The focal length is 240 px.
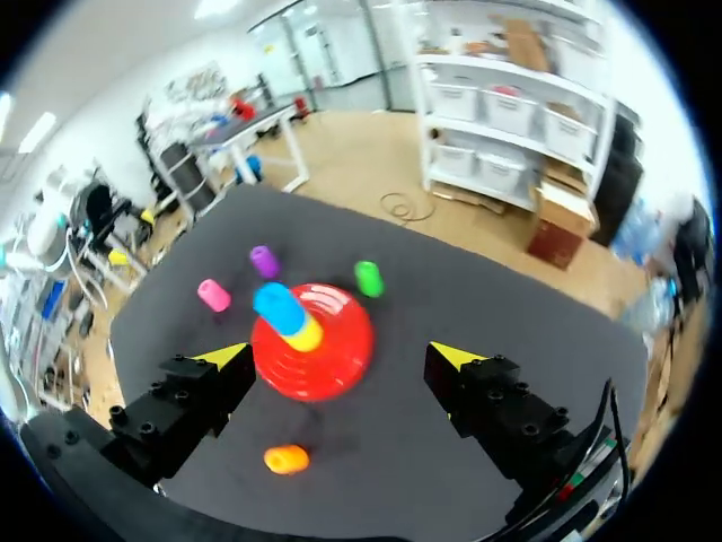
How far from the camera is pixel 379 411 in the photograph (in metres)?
0.250

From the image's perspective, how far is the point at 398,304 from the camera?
338 mm

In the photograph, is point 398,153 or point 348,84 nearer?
point 398,153

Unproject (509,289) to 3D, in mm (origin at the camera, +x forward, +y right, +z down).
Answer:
(303, 246, 39)

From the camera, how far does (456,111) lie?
112.1 cm

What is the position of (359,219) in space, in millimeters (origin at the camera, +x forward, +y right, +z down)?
(470, 23, -88)

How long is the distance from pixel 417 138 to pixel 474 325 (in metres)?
2.537

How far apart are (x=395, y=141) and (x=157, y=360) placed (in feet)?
8.666

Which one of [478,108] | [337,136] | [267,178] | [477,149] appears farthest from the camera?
[337,136]

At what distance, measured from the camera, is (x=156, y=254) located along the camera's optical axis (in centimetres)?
197.3

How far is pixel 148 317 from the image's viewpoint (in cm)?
43.5

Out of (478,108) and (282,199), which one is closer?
(282,199)

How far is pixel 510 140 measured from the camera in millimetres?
1004

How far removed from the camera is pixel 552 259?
103.3cm

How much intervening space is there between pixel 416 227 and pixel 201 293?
1.343 meters

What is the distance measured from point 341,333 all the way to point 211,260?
38.8cm

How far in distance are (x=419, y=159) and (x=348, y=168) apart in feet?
2.196

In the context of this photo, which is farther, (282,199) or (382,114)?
(382,114)

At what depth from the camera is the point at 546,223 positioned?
3.112 ft

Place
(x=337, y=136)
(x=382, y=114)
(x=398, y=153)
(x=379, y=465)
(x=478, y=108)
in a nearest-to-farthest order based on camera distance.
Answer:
(x=379, y=465) < (x=478, y=108) < (x=398, y=153) < (x=337, y=136) < (x=382, y=114)

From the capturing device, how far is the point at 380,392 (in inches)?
10.44

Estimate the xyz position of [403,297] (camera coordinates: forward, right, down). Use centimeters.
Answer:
(34.4, 8.2, 4.9)

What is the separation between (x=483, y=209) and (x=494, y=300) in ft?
4.691
